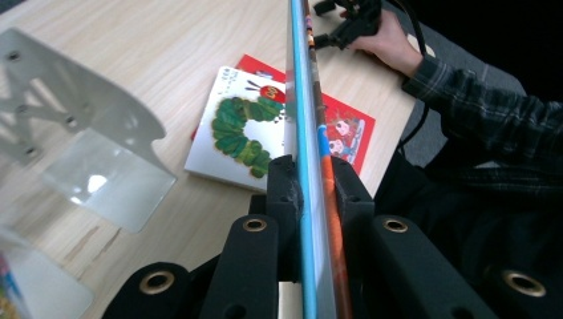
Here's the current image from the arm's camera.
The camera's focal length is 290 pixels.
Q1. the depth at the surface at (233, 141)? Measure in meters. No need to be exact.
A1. 0.40

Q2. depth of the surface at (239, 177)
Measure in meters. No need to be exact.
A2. 0.38

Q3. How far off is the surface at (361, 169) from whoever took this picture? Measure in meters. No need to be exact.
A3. 0.45

